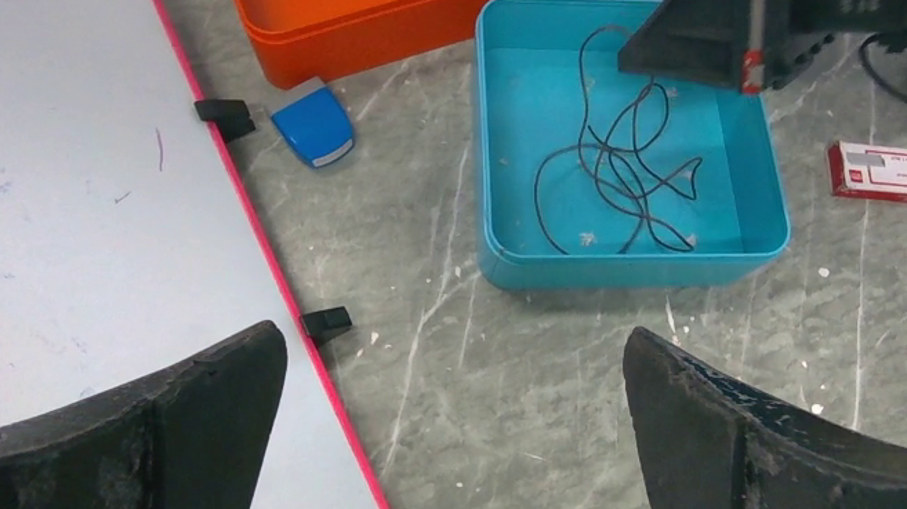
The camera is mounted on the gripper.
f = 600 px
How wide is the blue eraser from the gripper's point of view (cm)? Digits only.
4.3
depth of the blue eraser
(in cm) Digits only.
38.8
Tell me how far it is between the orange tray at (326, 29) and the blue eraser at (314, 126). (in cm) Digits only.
6.1
